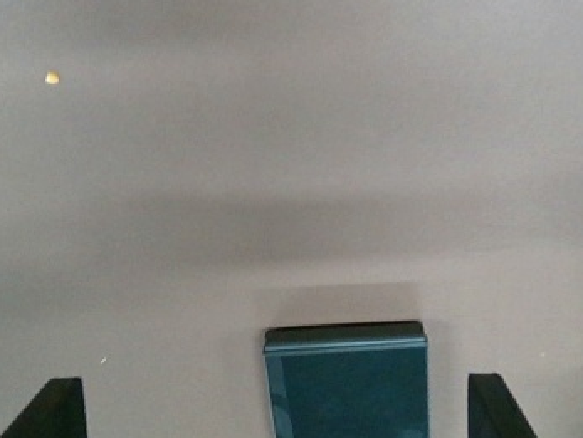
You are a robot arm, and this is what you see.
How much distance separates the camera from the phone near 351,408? 0.301 m.
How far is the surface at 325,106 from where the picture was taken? 0.256 m.
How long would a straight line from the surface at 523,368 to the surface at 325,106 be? 0.152 m.
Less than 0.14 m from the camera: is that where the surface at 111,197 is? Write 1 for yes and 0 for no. 0
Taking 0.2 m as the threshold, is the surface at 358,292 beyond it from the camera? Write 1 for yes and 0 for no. 1
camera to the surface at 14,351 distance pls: 0.313 m.
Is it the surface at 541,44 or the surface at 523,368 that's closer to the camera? The surface at 541,44.
